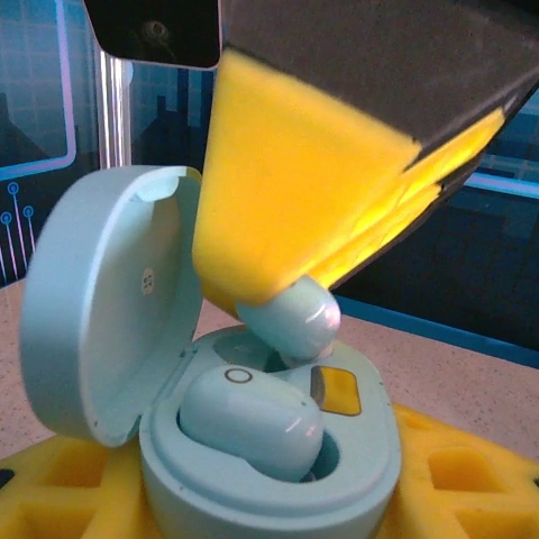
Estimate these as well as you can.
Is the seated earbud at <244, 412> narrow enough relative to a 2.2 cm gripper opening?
yes
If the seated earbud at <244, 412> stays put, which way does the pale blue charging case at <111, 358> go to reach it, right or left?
right
